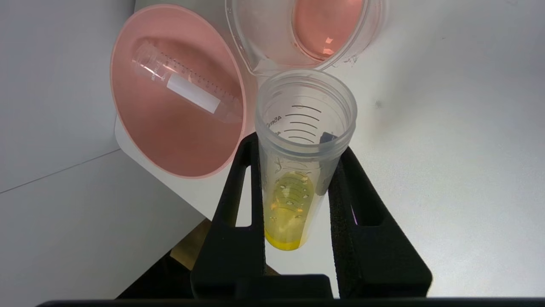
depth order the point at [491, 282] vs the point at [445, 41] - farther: The point at [491, 282]
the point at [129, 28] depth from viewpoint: 0.24 metres
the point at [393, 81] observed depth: 0.23 metres
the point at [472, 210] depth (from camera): 0.24 metres
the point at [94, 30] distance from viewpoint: 0.29 metres
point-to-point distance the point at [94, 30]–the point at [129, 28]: 0.09 metres
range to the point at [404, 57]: 0.22 metres
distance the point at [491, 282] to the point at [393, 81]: 0.21 metres
